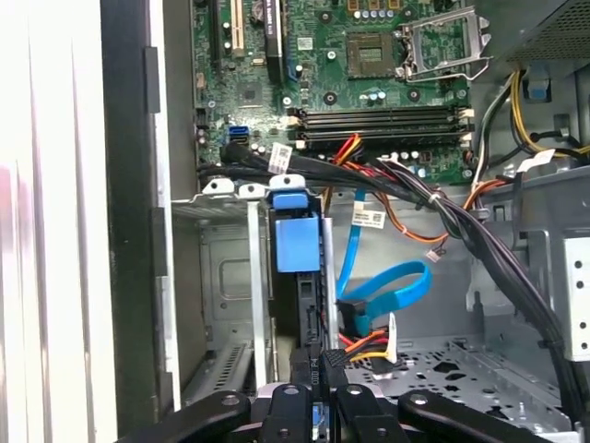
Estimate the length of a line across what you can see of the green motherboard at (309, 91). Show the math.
Real span ≈ 24.3 cm
Edge pixels: (194, 91), (467, 91)
Span in pixels = 467 − 194 = 273 px
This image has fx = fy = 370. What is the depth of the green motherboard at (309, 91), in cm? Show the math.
Depth = focal length × real span / span in pixels = 370 × 24.3 / 273 = 32.9 cm
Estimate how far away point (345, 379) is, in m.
0.13
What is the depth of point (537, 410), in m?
0.21
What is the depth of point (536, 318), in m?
0.21
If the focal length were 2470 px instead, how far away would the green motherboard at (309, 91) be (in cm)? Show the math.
Depth = focal length × real span / span in pixels = 2470 × 24.3 / 273 = 219.9 cm
